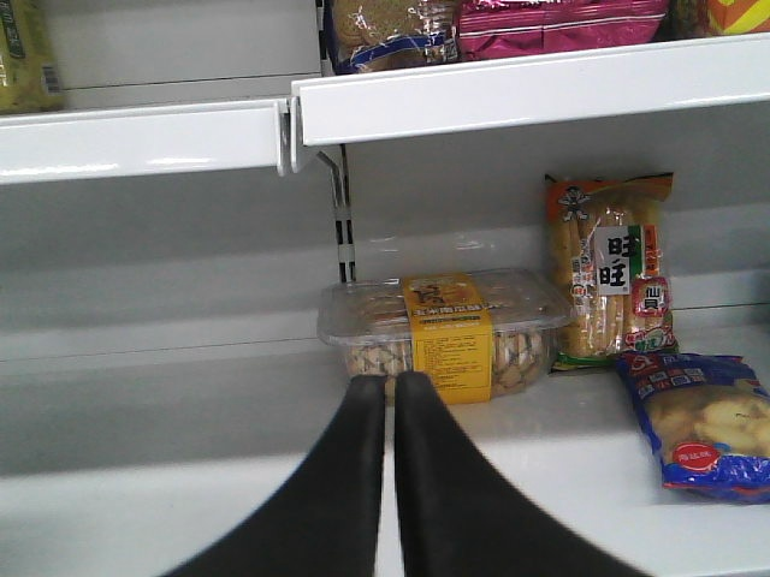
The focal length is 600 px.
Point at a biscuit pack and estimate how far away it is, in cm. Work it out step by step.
Position in the image: (445, 338)
Endpoints: (337, 346), (555, 330)
Apparent size = √((555 - 337)² + (346 - 330)²) = 219 px
Physical size ≈ 20.8 cm
Depth = focal length × physical size / apparent size = 600 × 20.8 / 219 = 57.0 cm
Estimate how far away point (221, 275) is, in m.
0.692
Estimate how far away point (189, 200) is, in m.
0.667
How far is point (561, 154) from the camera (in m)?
0.656
